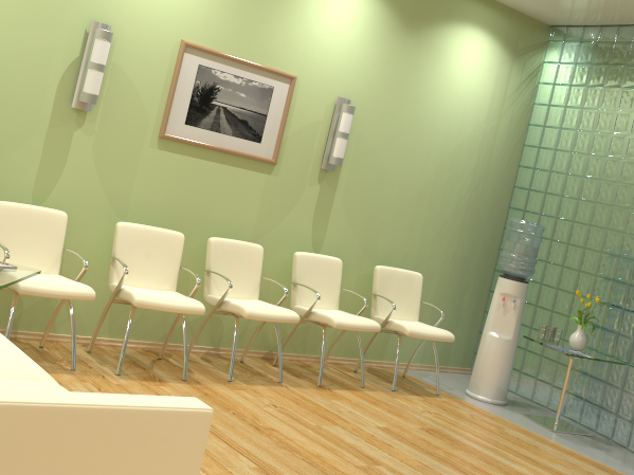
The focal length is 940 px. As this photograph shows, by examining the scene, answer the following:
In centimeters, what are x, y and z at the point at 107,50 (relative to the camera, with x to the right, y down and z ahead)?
(-135, -121, 605)

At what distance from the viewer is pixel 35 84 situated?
235 inches

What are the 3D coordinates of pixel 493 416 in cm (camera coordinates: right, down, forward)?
(135, 136, 719)

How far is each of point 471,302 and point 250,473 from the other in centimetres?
444

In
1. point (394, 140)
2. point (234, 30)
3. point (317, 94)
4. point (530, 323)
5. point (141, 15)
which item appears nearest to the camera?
point (141, 15)

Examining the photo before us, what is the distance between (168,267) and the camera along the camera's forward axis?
6.45m

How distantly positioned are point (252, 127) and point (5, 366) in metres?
3.68

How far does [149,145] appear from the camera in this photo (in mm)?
6497

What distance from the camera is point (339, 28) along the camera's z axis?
723cm

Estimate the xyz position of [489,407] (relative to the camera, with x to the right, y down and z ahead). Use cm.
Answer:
(137, 134, 747)

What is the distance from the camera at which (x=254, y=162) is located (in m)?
7.01

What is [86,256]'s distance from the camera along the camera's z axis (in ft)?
21.0

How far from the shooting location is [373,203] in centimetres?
776

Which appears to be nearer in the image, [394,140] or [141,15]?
[141,15]

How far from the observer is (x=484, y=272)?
8692mm

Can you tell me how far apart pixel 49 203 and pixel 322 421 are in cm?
225

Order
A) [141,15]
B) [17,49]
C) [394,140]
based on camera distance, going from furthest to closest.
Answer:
[394,140] > [141,15] > [17,49]

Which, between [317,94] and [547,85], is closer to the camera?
[317,94]

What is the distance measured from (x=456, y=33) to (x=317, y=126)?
164 cm

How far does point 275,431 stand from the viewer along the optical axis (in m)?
5.44

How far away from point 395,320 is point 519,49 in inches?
110

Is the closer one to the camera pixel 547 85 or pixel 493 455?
pixel 493 455

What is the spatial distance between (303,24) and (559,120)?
2712 mm
